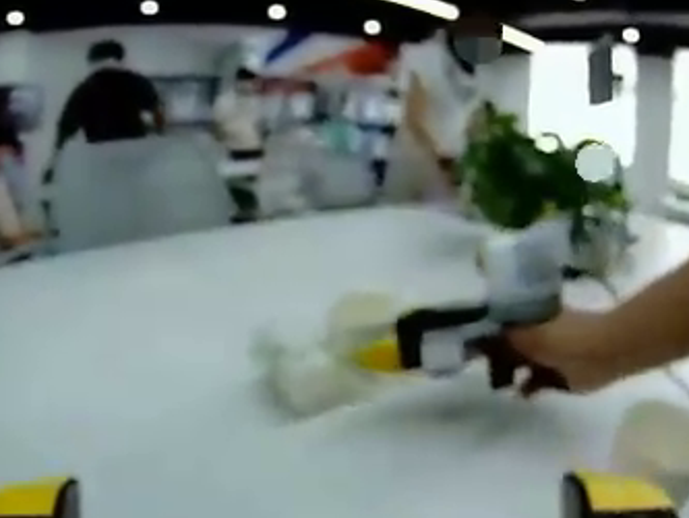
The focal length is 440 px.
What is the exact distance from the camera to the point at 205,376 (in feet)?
1.433

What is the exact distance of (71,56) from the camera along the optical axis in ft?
12.586

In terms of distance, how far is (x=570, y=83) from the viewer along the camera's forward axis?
5.198 metres

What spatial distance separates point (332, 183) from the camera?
301.3cm

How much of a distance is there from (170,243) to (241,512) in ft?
2.726

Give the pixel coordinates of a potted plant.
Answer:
(530, 179)

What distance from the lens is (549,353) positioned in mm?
324

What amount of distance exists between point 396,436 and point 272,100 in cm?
540.5

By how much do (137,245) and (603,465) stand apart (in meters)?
1.000

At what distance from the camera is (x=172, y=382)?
42.1cm

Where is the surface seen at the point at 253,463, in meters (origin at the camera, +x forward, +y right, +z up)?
(0.314, -0.070, -0.159)

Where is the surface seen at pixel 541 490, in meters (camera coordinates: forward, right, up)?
(0.282, 0.155, -0.172)

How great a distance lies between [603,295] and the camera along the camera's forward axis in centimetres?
70.3

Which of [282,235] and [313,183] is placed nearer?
[282,235]

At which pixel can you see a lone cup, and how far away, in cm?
(663, 448), 19.4 cm

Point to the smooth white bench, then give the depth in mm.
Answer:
(224, 510), 263 mm

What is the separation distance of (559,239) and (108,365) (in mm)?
472

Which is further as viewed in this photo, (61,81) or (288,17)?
(288,17)

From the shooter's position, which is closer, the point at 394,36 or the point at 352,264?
the point at 352,264

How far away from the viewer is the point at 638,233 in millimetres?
1319
